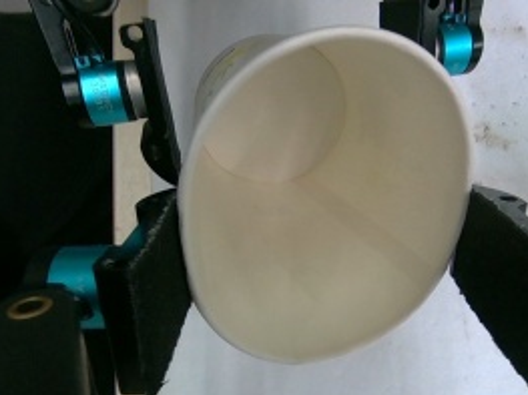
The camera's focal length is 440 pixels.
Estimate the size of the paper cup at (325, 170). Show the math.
True span ≈ 6.8 cm
Endpoints: (325, 29), (325, 357)
Apparent span = 357 - 29 = 328 px
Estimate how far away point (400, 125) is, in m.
0.11
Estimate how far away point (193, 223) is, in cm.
8.5
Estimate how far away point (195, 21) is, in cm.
21.8
